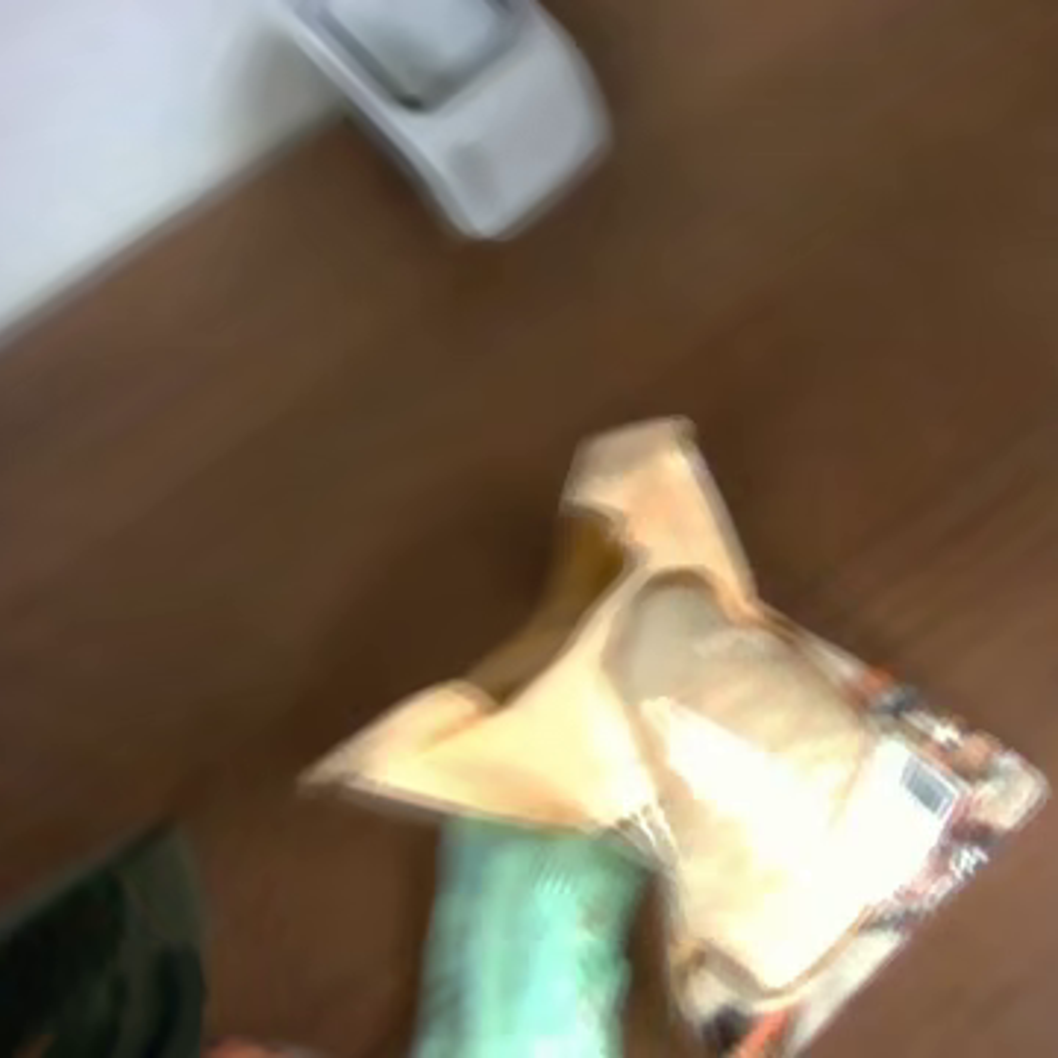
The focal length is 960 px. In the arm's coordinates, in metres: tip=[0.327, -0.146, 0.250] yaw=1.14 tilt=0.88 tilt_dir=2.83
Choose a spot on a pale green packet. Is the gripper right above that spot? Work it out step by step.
Pale green packet: pixel (536, 900)
Where the gripper would land: (762, 923)
Offset right in the picture ~ -0.073 m
Offset up in the picture ~ 0.006 m
Picture right, in the arm's axes = (cos(yaw), sin(yaw)) = (cos(1.14), sin(1.14)) = (0.418, 0.909)
Picture up, in the arm's axes = (-sin(yaw), cos(yaw)) = (-0.909, 0.418)
Move = offset right * picture right + offset up * picture up = -0.073 * (0.418, 0.909) + 0.006 * (-0.909, 0.418) = (-0.036, -0.064) m
New position = tip + move = (0.327, -0.146) + (-0.036, -0.064) = (0.291, -0.210) m
Distance to move = sqrt((-0.036)**2 + (-0.064)**2) = 0.073 m
Lined up (within 0.02 m)? 0.073 >= 0.02, so no
